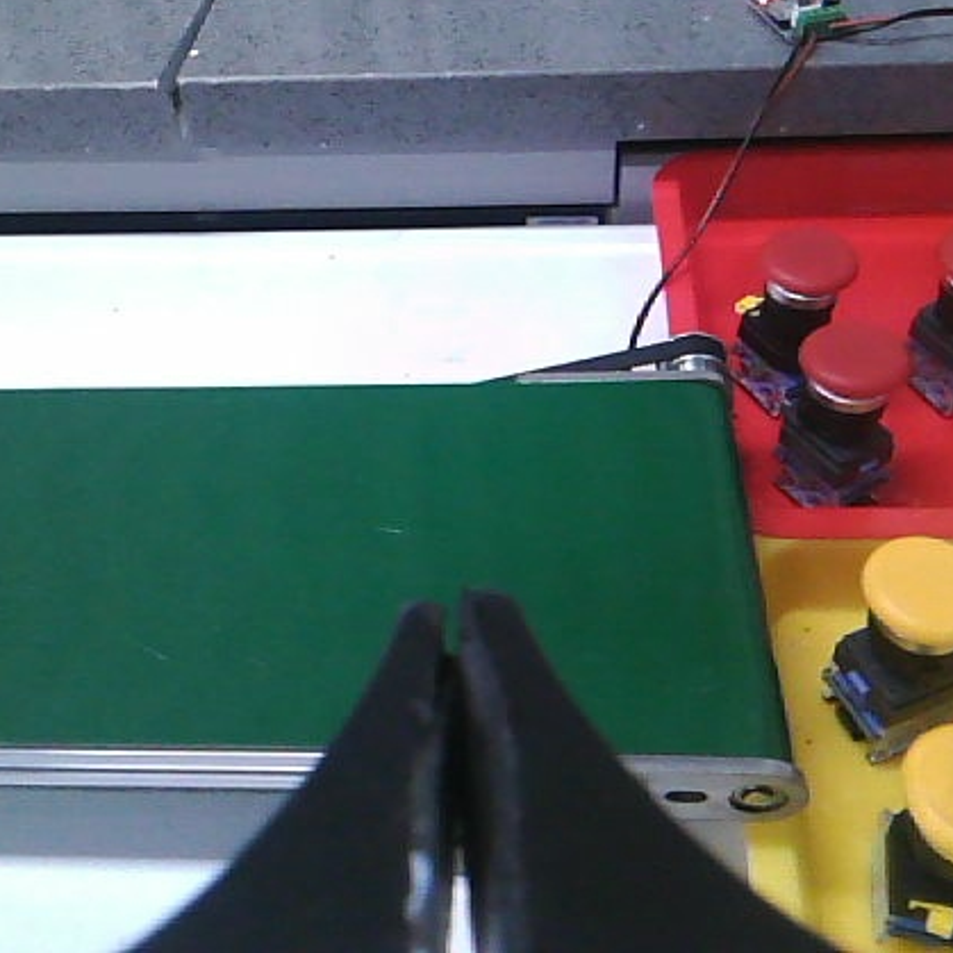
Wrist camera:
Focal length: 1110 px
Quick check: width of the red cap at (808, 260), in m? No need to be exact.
~0.04 metres.

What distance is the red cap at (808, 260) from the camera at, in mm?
~441 millimetres.

